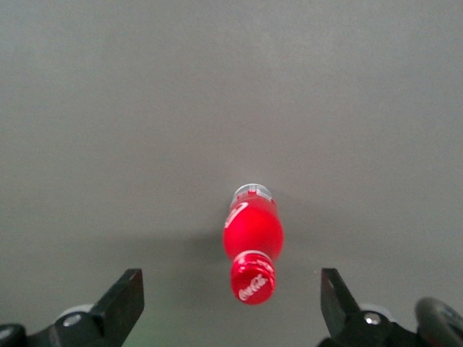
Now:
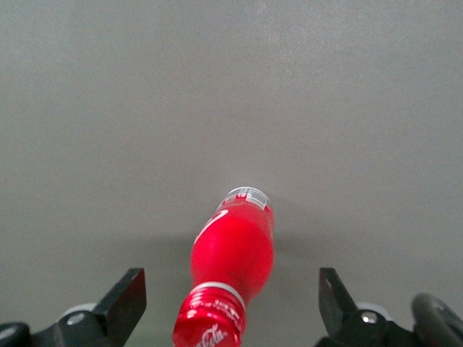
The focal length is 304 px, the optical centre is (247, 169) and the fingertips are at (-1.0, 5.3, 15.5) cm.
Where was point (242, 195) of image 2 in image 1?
[253, 191]
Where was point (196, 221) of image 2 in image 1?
[204, 218]
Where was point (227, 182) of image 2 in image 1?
[234, 181]
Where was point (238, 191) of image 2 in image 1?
[248, 187]
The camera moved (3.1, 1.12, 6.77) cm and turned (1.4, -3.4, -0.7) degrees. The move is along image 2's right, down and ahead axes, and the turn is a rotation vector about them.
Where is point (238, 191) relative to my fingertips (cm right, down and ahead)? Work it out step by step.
Same point in image 1: (248, 187)
Lens distortion: small
With the camera's turn undone = (248, 187) rotated by (-1.4, 3.4, 0.7) degrees = (266, 195)
Shift in x = 266 - 238 = 28 px
Pixels from centre = 266 - 247 = 19 px
Depth = (focal length * move right - pixels from centre * move ahead) / shift = (304 * 3.1 - 19 * 6.77) / 28 = (942.4 - 128.63) / 28 = 813.77 / 28 = 29.1 cm
Right of the camera = (x - centre x) * depth / focal length = (238 - 247) * 29.1 / 304 = -0.9 cm
Down from the camera = (y - centre y) * depth / focal length = (191 - 169) * 29.1 / 304 = 2.1 cm
Offset = (right, down, depth) - fingertips = (-0.9, 2.1, 29.1) - (-1.0, 5.3, 15.5) = (0.1, -3.2, 13.6) cm
Would closing now pinch that exact spot? no
